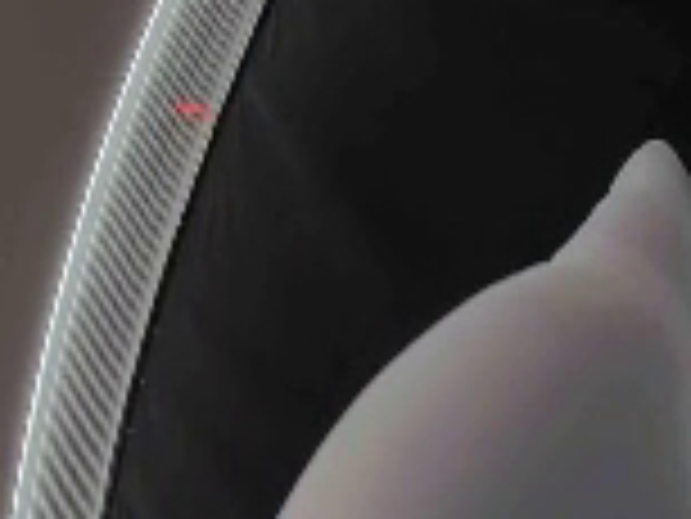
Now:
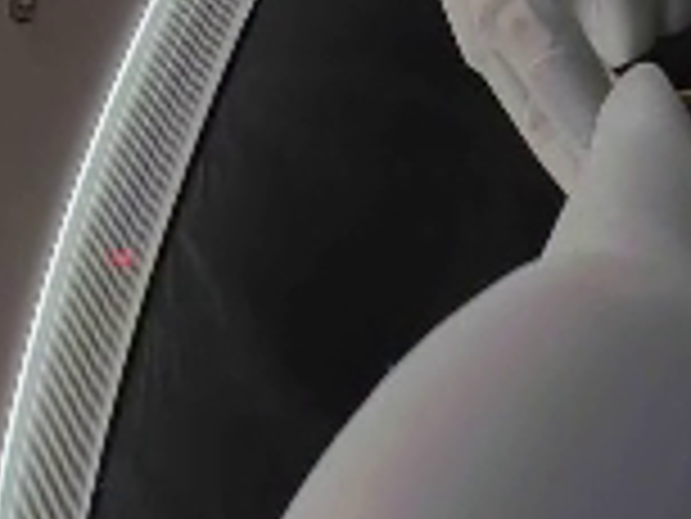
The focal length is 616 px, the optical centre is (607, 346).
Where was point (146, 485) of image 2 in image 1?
[205, 330]
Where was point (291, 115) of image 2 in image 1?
out of view
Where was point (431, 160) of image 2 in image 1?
[529, 44]
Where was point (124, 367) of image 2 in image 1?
[181, 215]
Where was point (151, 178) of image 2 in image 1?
[219, 29]
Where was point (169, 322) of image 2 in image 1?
[233, 173]
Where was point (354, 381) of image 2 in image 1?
[443, 244]
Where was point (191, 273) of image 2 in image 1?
[260, 126]
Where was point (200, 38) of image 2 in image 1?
out of view
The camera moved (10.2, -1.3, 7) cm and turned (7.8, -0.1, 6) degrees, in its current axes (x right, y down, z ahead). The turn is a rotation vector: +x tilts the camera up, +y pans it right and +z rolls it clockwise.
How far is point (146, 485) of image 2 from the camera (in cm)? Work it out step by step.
In image 1: (205, 330)
Lens distortion: too large to triangulate
Depth by eye ≈ 95.2 cm
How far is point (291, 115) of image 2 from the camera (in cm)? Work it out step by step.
In image 1: out of view, so can't triangulate
Depth by eye ≈ 101.5 cm
